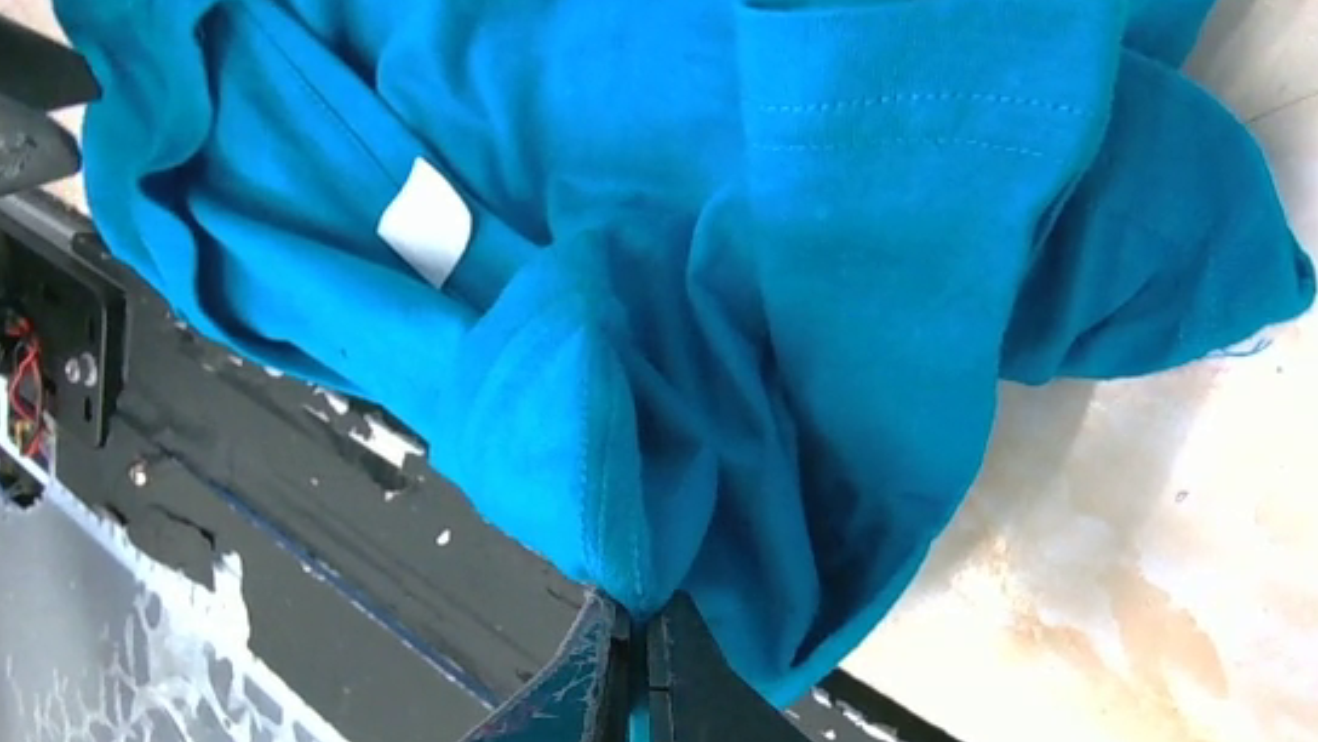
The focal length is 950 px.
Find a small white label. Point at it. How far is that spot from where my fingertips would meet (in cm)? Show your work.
Where the fingertips would meet: at (649, 610), depth ≈ 14.9 cm
Small white label: at (427, 224), depth ≈ 24.1 cm
Ahead = object depth - fingertip depth = 24.1 - 14.9 = 9.2 cm
Right of the fingertips ≈ -5.9 cm
Down from the fingertips ≈ -8.5 cm
Total distance = √(ahead² + right² + down²) = √(9.2² + (-5.9)² + (-8.5)²) = 13.8 cm
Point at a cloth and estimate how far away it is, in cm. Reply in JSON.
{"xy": [810, 168], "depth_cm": 15.3}
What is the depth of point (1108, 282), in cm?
16.0
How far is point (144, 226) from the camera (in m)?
0.262
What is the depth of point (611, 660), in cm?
11.0
